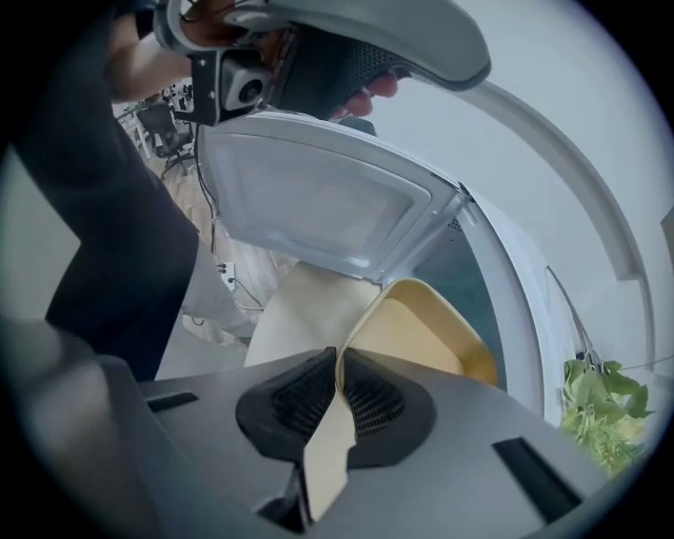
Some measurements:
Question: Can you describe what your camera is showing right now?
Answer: My gripper is holding the edge of a yellow container in front of a white appliance with its door open, while a person in dark clothes holds another gripper-like device with a camera, and green leaves are visible on the right.

Question: Along the viewing direction, how far away is the open door near x=316, y=195, in inches?
Answer: 8.1

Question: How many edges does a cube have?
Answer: A cube has twelve edges.

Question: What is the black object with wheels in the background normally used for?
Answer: It is an office chair, used for sitting on, usually at a desk.

Question: Looking from the camera, how much further away is the point at x=407, y=267 than the point at x=387, y=182, in inches?
Answer: 5.1

Question: Between the open door near x=316, y=195 and the point at x=349, y=254, how far is it, in inches?
Answer: 5.3

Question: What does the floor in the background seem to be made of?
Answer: Wood or wood-look planks

